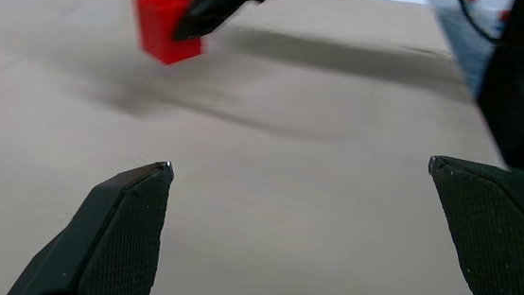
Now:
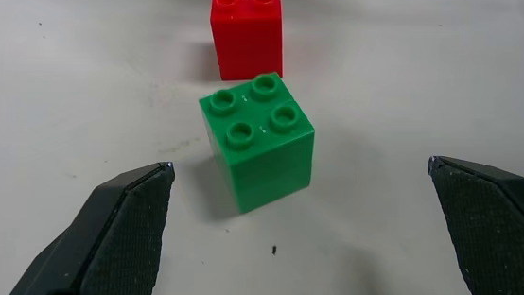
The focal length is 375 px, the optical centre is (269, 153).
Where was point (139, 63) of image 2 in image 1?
hidden
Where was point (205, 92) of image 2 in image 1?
hidden
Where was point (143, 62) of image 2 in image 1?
hidden
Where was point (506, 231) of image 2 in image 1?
on the gripper
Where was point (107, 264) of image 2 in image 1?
on the gripper
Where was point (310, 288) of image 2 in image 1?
out of view
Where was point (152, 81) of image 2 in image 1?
hidden
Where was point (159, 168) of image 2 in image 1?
on the gripper
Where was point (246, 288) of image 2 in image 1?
out of view
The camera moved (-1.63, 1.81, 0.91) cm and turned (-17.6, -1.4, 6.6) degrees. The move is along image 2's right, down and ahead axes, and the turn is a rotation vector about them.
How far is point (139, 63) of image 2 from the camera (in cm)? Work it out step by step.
Same point in image 1: hidden, so can't triangulate
Depth ≈ 19.1 cm
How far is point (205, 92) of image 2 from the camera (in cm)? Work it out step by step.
Same point in image 1: hidden, so can't triangulate
Depth ≈ 17.8 cm
